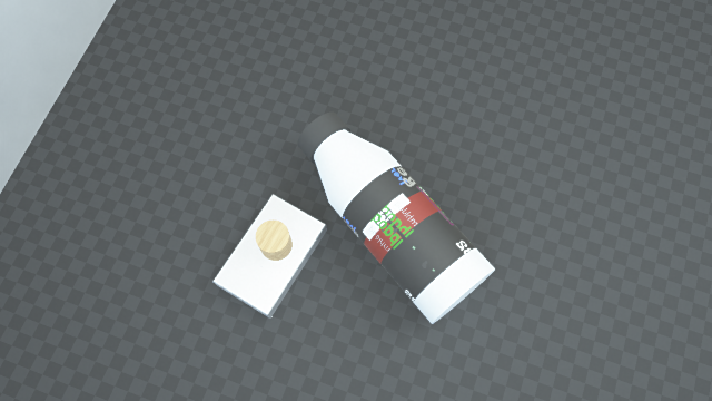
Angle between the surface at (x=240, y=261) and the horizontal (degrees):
0 deg
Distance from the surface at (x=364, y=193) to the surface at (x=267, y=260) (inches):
2.8 in
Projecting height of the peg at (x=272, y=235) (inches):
0.7 in
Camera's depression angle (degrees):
70 deg
